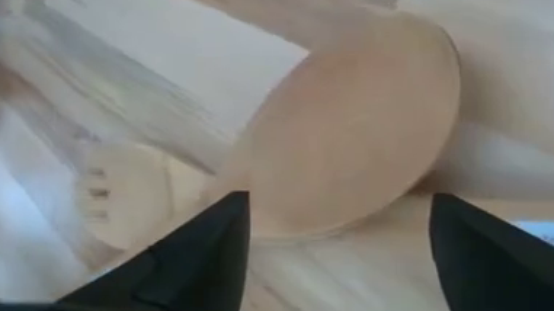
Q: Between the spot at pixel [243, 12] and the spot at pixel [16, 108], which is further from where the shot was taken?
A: The spot at pixel [16, 108].
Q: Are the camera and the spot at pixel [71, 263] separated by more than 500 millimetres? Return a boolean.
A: False
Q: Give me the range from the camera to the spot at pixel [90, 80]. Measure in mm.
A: Approx. 298 millimetres.
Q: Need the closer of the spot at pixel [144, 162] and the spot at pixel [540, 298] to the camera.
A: The spot at pixel [540, 298].
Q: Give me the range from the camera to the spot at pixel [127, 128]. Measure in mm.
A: Approx. 272 millimetres.
